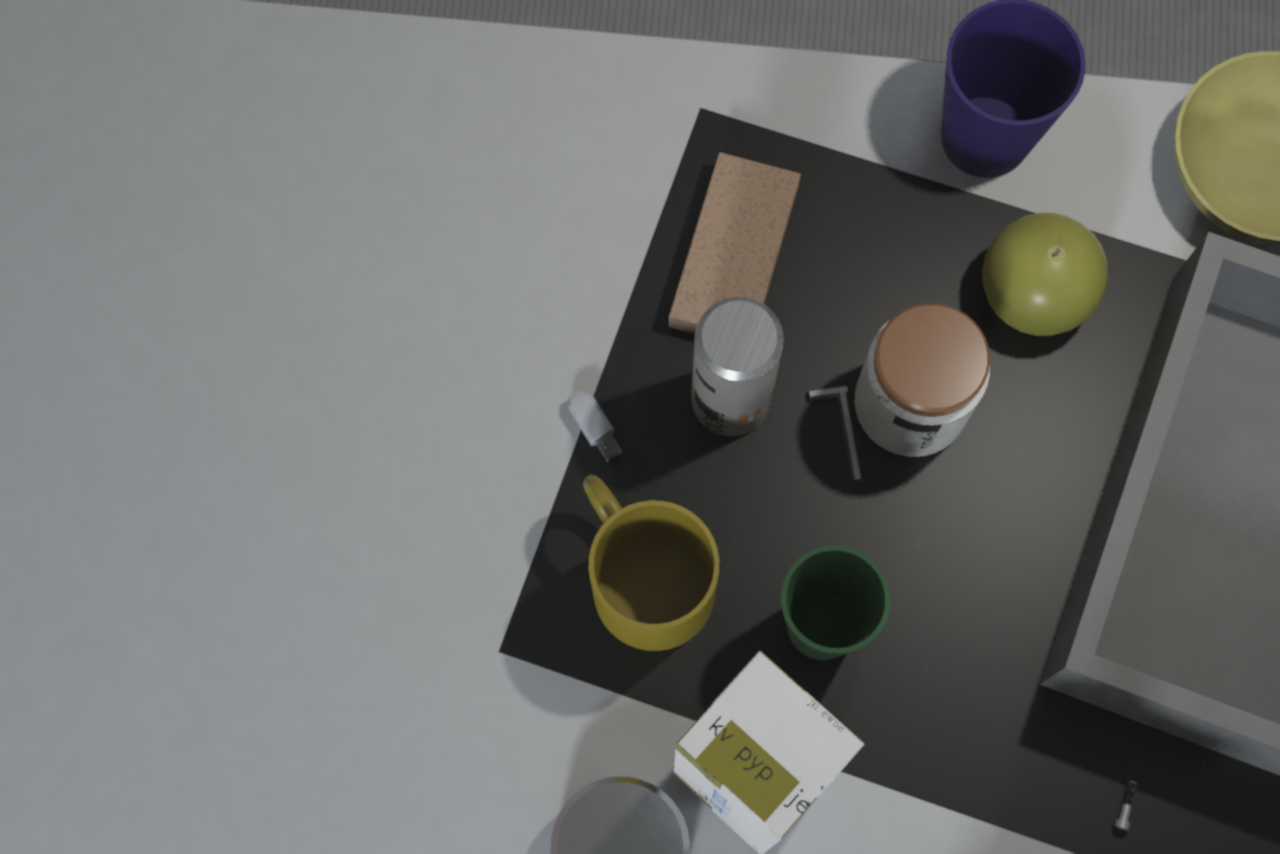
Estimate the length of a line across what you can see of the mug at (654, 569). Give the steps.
Actual span ≈ 9.7 cm
Opposite edges: (650, 501), (659, 650)
Span in pixels = √((659 − 650)² + (650 − 501)²) = 149 px
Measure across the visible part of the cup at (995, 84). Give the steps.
Actual span ≈ 11.9 cm
Opposite edges: (943, 148), (1056, 13)
Span in pixels = √((1056 − 943)² + (148 − 13)²) = 176 px
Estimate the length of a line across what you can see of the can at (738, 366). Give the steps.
Actual span ≈ 5.1 cm
Opposite edges: (693, 364), (777, 368)
Span in pixels = √((777 − 693)² + (368 − 364)²) = 84 px
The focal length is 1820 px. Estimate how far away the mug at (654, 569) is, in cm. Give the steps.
Distance = focal length × actual span / span in pixels = 1820 × 9.7 / 149 = 118.5 cm
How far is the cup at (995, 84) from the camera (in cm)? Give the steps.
Distance = focal length × actual span / span in pixels = 1820 × 11.9 / 176 = 123.1 cm
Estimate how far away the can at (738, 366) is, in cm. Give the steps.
Distance = focal length × actual span / span in pixels = 1820 × 5.1 / 84 = 110.5 cm
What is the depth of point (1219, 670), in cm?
116.3
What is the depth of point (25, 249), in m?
1.253
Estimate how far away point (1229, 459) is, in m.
1.200
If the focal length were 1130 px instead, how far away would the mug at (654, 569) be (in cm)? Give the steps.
Distance = focal length × actual span / span in pixels = 1130 × 9.7 / 149 = 73.6 cm
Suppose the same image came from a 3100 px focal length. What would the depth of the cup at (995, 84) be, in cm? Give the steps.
Distance = focal length × actual span / span in pixels = 3100 × 11.9 / 176 = 209.6 cm
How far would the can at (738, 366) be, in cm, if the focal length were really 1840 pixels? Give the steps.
Distance = focal length × actual span / span in pixels = 1840 × 5.1 / 84 = 111.7 cm
